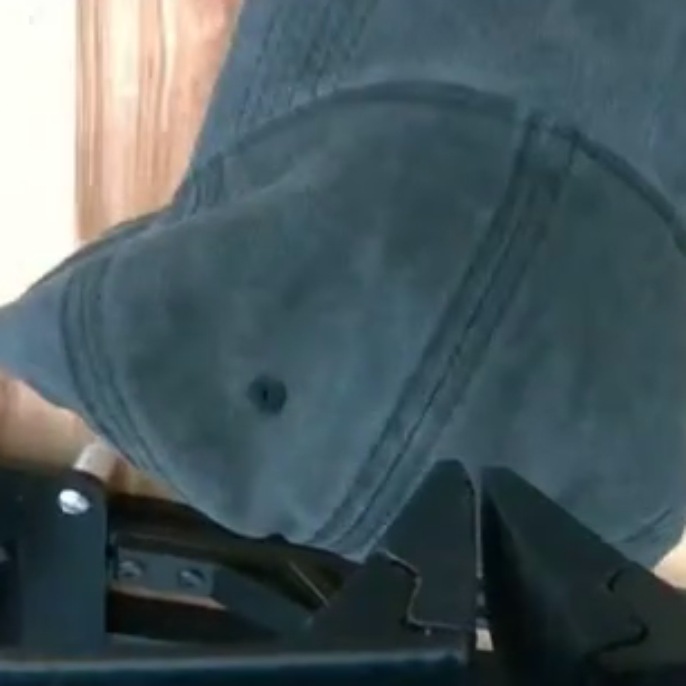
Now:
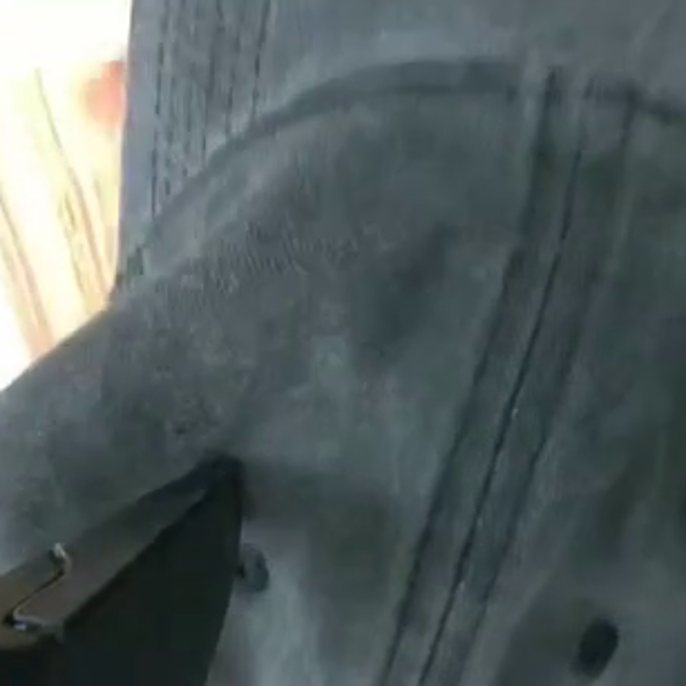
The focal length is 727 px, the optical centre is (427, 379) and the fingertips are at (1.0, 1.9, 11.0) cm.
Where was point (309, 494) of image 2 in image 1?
[337, 339]
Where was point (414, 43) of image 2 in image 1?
[454, 73]
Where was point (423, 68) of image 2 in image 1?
[458, 90]
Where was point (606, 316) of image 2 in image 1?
[543, 259]
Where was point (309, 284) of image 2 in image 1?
[370, 203]
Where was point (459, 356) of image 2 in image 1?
[455, 264]
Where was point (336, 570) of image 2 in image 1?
[347, 393]
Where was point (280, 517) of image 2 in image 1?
[314, 350]
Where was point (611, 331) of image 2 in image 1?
[543, 269]
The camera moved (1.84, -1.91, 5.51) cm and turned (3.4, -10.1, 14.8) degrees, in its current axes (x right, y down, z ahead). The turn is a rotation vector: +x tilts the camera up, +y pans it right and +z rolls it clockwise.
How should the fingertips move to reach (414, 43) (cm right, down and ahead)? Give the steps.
In image 1: (454, 73)
Lens distortion: small
Corrected for the turn = (454, 73) rotated by (-3.4, 10.1, -14.8) degrees = (507, 106)
Disparity in x = 507 − 414 = 93 px
Pixels from centre = 507 − 427 = 80 px
Depth = (focal length × move right − pixels from centre × move ahead) ÷ disparity = (727 × 1.84 − 80 × 5.51) ÷ 93 = (1337.68 − 440.8) ÷ 93 = 896.88 ÷ 93 = 9.6 cm
Right of the camera = (x − centre x) × depth ÷ focal length = (414 − 427) × 9.6 ÷ 727 = -0.2 cm
Down from the camera = (y − centre y) × depth ÷ focal length = (43 − 379) × 9.6 ÷ 727 = -4.4 cm
Offset = (right, down, depth) − fingertips = (-0.2, -4.4, 9.6) − (1.0, 1.9, 11.0) = (-1.2, -6.3, -1.4) cm
Between the fingers? no
